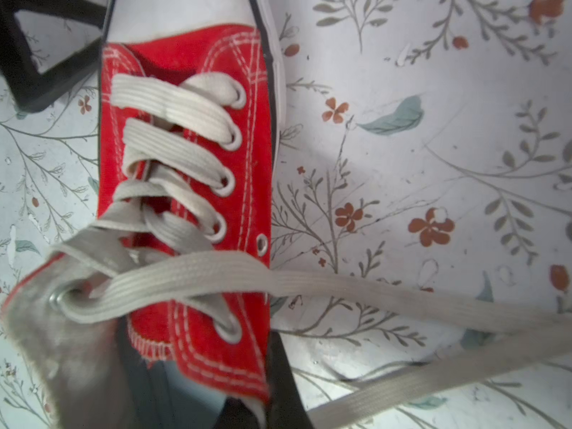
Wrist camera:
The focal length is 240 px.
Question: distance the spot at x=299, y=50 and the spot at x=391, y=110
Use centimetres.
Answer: 5.5

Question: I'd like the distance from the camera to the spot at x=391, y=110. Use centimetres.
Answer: 11.9

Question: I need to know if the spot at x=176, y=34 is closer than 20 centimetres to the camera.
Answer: Yes

